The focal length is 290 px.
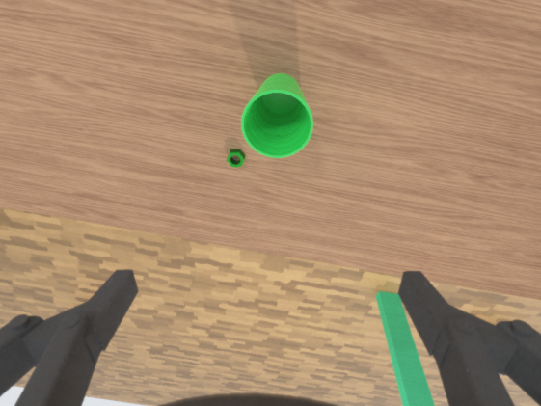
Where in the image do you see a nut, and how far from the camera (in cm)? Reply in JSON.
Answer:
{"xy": [237, 153], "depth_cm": 45.3}

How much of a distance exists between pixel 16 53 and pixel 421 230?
688mm

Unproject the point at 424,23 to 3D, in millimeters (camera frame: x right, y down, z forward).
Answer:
(180, -209, 347)

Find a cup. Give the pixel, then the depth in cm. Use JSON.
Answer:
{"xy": [278, 118], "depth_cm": 41.0}

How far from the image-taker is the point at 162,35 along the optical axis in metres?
0.370

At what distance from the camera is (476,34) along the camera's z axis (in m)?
0.351

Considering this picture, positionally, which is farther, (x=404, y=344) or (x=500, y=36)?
(x=404, y=344)

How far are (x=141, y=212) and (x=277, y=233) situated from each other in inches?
10.45

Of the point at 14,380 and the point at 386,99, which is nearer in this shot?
the point at 14,380

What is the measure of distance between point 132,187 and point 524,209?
67.5cm

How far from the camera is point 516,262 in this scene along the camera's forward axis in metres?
0.579

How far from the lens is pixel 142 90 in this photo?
0.415 m

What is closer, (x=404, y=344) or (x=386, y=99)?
(x=386, y=99)

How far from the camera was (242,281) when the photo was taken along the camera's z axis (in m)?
2.060

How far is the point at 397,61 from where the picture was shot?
37.3 cm

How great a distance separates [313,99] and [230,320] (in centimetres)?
230.7

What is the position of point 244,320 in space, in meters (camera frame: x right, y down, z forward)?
(-0.214, 0.957, 2.382)

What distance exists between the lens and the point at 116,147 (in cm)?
47.5

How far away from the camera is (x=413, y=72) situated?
380 mm
